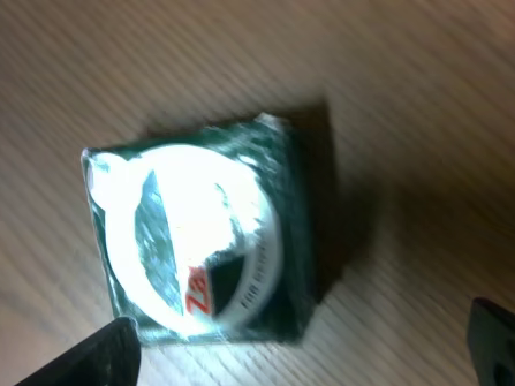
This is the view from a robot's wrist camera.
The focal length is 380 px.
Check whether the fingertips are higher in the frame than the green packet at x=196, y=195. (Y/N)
N
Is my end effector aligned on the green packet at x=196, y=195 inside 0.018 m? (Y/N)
N
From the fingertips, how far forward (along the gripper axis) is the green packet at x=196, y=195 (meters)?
0.021 m
